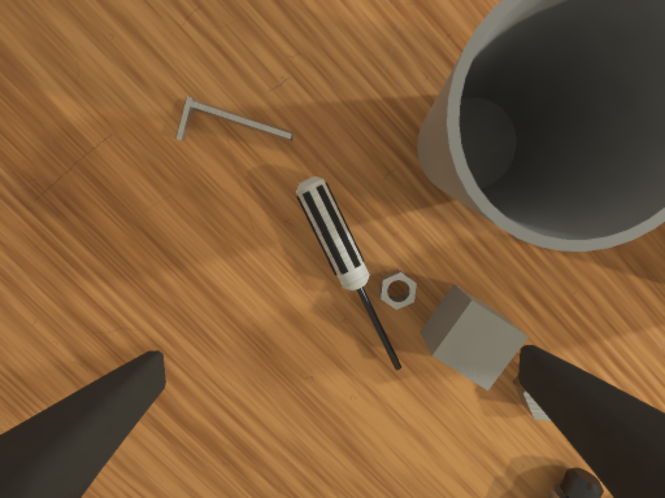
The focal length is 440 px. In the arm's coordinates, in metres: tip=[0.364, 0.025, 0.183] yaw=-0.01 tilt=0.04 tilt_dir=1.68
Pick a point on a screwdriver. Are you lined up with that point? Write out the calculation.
Screwdriver: at (339, 247)
Where the gripper would land: (340, 293)
Gap right in the picture ≈ 0.001 m
Gap up in the picture ≈ 0.026 m
Picture right, in the arm's axes = (cos(yaw), sin(yaw)) = (cos(-0.01), sin(-0.01)) = (1.000, -0.010)
Picture up, in the arm's axes = (-sin(yaw), cos(yaw)) = (0.010, 1.000)
Move = gap right × picture right + gap up × picture up = 0.001 × (1.000, -0.010) + 0.026 × (0.010, 1.000) = (0.001, 0.026) m
New position = tip + move = (0.364, 0.025) + (0.001, 0.026) = (0.365, 0.051) m
Length of the move = √(0.001² + 0.026²) = 0.026 m
Lined up (within 0.02 m)? 0.026 ≥ 0.02, so no
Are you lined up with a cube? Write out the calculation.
Cube: at (472, 337)
Where the gripper would land: (340, 293)
Gap right in the picture ≈ 0.057 m
Gap up in the picture ≈ -0.012 m
Picture right, in the arm's axes = (cos(yaw), sin(yaw)) = (cos(-0.01), sin(-0.01)) = (1.000, -0.010)
Picture up, in the arm's axes = (-sin(yaw), cos(yaw)) = (0.010, 1.000)
Move = gap right × picture right + gap up × picture up = 0.057 × (1.000, -0.010) + (-0.012) × (0.010, 1.000) = (0.057, -0.013) m
New position = tip + move = (0.364, 0.025) + (0.057, -0.013) = (0.421, 0.012) m
Length of the move = √(0.057² + (-0.013)²) = 0.058 m
Lined up (within 0.02 m)? 0.058 ≥ 0.02, so no
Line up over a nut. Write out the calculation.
Nut: at (405, 297)
Where the gripper would land: (340, 293)
Gap right in the picture ≈ 0.032 m
Gap up in the picture ≈ -0.001 m
Picture right, in the arm's axes = (cos(yaw), sin(yaw)) = (cos(-0.01), sin(-0.01)) = (1.000, -0.010)
Picture up, in the arm's axes = (-sin(yaw), cos(yaw)) = (0.010, 1.000)
Move = gap right × picture right + gap up × picture up = 0.032 × (1.000, -0.010) + (-0.001) × (0.010, 1.000) = (0.032, -0.001) m
New position = tip + move = (0.364, 0.025) + (0.032, -0.001) = (0.396, 0.024) m
Length of the move = √(0.032² + (-0.001)²) = 0.032 m
Lined up already (within 0.02 m)? 0.032 ≥ 0.02, so no
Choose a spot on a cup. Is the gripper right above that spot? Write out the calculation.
Cup: at (556, 122)
Where the gripper would land: (340, 293)
Gap right in the picture ≈ 0.085 m
Gap up in the picture ≈ 0.077 m
Picture right, in the arm's axes = (cos(yaw), sin(yaw)) = (cos(-0.01), sin(-0.01)) = (1.000, -0.010)
Picture up, in the arm's axes = (-sin(yaw), cos(yaw)) = (0.010, 1.000)
Move = gap right × picture right + gap up × picture up = 0.085 × (1.000, -0.010) + 0.077 × (0.010, 1.000) = (0.086, 0.076) m
New position = tip + move = (0.364, 0.025) + (0.086, 0.076) = (0.450, 0.101) m
Length of the move = √(0.086² + 0.076²) = 0.115 m
Lined up (within 0.02 m)? 0.115 ≥ 0.02, so no
